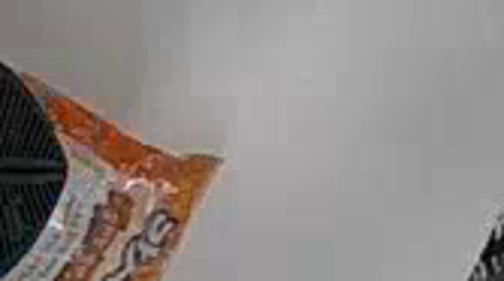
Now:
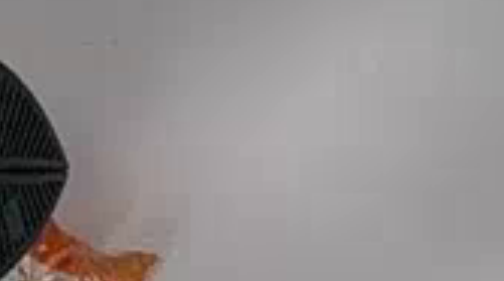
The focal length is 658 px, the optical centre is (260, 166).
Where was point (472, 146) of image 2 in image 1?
[424, 60]
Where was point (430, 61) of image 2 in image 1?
out of view
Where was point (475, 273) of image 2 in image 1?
[442, 171]
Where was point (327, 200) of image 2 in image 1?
[307, 116]
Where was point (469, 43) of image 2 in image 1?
out of view
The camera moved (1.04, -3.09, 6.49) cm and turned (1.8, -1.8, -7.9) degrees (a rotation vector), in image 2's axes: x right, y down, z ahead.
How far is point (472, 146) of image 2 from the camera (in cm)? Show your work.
Same point in image 1: (424, 60)
Lens distortion: small
With the camera's turn undone = (424, 60) rotated by (-1.8, 1.8, 7.9) degrees = (457, 105)
Shift in y = 105 − 146 = -41 px
Pixels from centre = 105 − 166 = -61 px
Depth = (focal length × move down − pixels from centre × move ahead) / shift = (658 × (-3.09) − (-61) × 6.49) / (-41) = (-2033.22 − (-395.89)) / (-41) = -1637.33 / (-41) = 39.9 cm
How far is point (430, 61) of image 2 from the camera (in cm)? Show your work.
Same point in image 1: out of view, so can't triangulate
Estimated depth ≈ 36.2 cm
